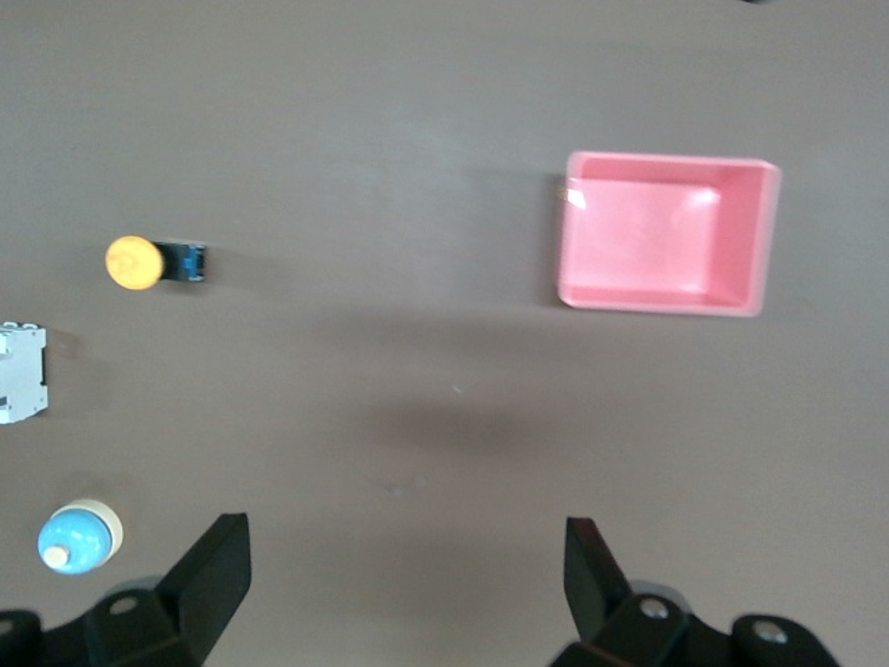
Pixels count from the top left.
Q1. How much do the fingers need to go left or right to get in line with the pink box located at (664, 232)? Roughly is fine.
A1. Just about 20 centimetres right.

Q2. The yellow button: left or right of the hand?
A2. The answer is left.

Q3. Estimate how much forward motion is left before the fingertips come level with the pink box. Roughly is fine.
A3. 30 centimetres along the approach axis.

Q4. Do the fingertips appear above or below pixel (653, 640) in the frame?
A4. In the frame, the fingertips are above pixel (653, 640).

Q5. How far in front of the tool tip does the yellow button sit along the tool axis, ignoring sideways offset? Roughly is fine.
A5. 23 centimetres ahead.

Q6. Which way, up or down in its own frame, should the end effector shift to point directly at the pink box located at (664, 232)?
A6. Shift up.

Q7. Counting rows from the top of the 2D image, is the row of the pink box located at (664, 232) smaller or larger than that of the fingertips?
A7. The row number is smaller for the pink box located at (664, 232).

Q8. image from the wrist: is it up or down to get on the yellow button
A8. Needs to go up.

